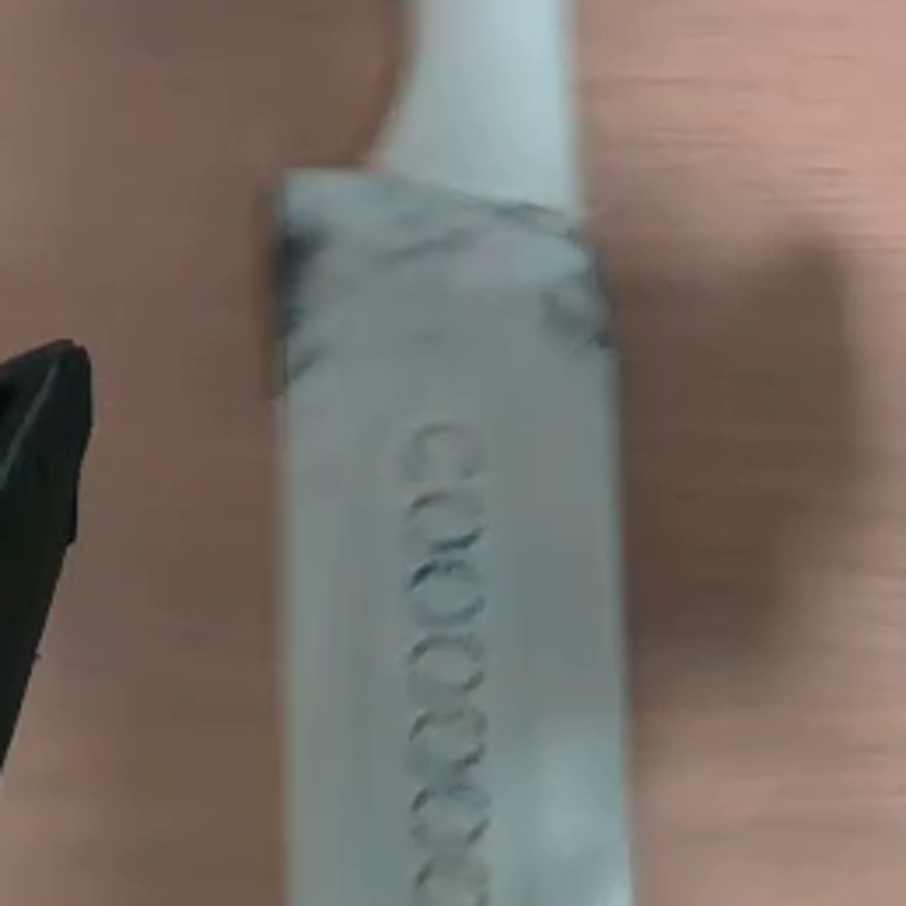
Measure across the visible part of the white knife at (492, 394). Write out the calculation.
Physical size ≈ 5.2 cm
Endpoints: (281, 402), (613, 391)
Apparent size = √((613 − 281)² + (402 − 391)²) = 332 px
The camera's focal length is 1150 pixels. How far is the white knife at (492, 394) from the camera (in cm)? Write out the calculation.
Distance from the camera = focal length × physical size ÷ apparent size = 1150 × 5.2 ÷ 332 = 18.0 cm
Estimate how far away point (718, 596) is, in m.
0.185
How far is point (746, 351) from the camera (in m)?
0.195
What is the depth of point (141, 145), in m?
0.197
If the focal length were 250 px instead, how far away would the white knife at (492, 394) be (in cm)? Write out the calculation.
Distance from the camera = focal length × physical size ÷ apparent size = 250 × 5.2 ÷ 332 = 3.9 cm
